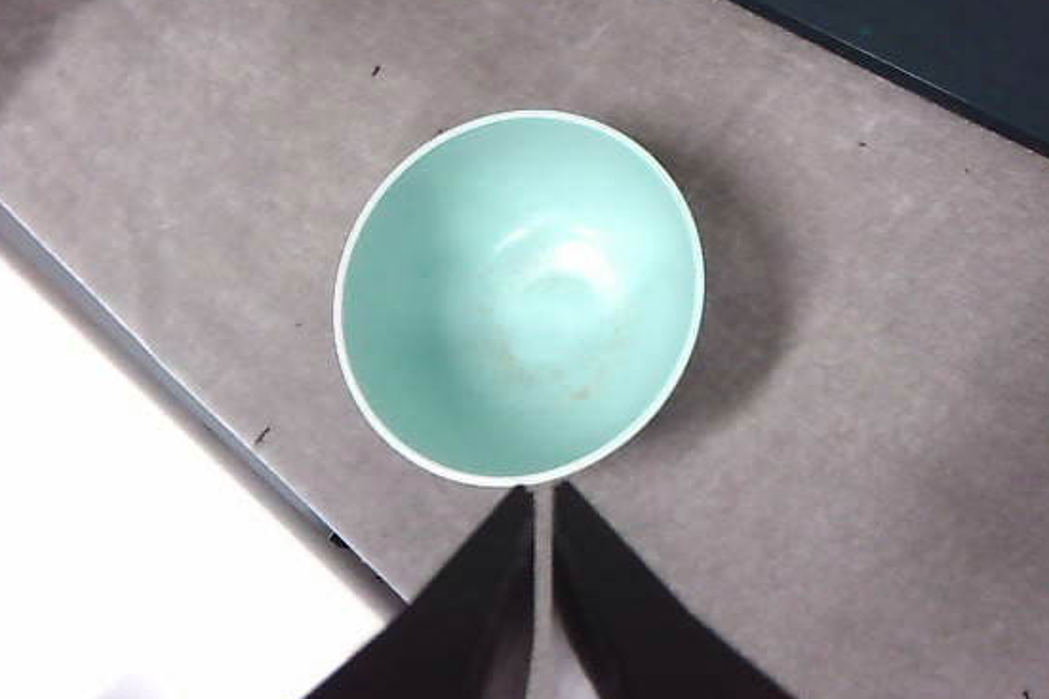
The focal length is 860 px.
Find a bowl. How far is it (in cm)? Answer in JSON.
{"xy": [520, 296], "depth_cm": 32.0}
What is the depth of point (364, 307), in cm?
28.8
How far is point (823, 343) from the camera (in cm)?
29.0
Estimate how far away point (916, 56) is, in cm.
29.9
